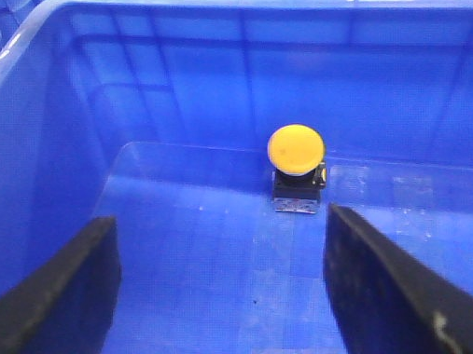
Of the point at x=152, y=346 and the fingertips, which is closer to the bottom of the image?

the point at x=152, y=346

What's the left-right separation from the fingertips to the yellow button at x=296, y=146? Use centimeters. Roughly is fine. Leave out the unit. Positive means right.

+5

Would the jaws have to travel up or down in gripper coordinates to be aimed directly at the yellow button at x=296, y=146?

down

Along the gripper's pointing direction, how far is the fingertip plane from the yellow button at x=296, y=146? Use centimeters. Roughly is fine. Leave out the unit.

18

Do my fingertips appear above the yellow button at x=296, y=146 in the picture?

no

